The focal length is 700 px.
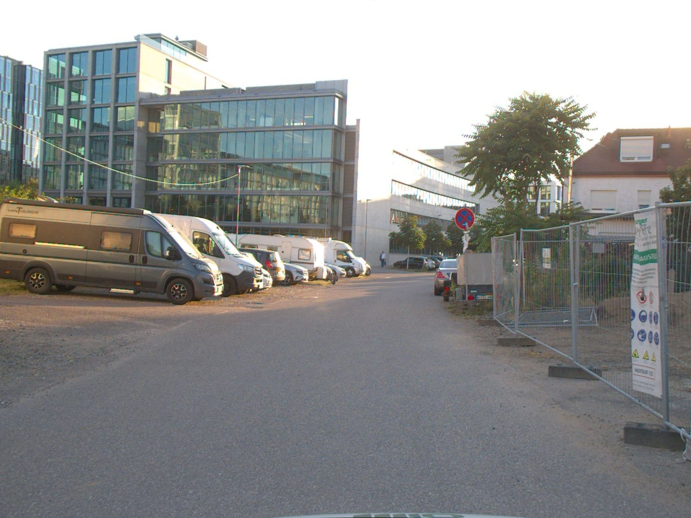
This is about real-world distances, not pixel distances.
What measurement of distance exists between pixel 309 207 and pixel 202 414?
231 feet

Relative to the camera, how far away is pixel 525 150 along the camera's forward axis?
797 inches

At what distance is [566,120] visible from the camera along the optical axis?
20.5m

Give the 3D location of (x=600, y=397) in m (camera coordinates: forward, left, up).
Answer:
(7.73, -2.86, -1.48)

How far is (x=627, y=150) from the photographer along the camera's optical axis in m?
37.9

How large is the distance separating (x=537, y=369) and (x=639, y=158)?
32.2m

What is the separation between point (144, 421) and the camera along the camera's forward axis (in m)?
6.36

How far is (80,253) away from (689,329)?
1800 centimetres

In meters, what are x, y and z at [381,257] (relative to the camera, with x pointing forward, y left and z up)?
(76.28, -3.99, 0.21)

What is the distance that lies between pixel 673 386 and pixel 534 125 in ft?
50.9

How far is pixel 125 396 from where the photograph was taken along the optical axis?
24.6ft

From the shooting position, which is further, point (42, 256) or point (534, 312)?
point (42, 256)

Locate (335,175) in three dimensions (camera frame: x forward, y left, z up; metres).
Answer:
(77.75, 1.05, 8.88)

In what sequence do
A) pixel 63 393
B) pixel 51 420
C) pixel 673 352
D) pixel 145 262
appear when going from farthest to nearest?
1. pixel 145 262
2. pixel 63 393
3. pixel 51 420
4. pixel 673 352

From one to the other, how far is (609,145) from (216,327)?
3225 cm

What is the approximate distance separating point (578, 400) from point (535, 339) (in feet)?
16.5

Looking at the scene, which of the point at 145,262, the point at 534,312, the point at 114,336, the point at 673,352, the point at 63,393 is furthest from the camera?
the point at 145,262

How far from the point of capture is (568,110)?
20.2 metres

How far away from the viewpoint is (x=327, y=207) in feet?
248

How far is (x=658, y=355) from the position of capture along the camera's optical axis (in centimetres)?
622

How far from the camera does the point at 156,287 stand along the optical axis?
20.1 metres

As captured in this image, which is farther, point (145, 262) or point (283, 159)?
point (283, 159)

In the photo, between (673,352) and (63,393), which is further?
(63,393)
